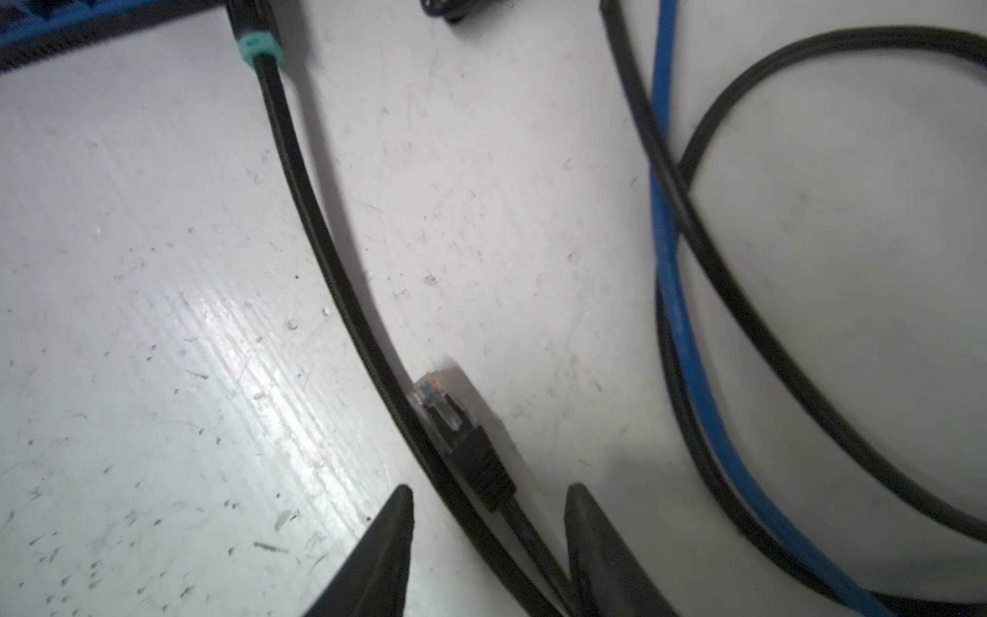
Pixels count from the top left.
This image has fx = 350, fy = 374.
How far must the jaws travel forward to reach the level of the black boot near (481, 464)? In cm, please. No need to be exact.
1 centimeter
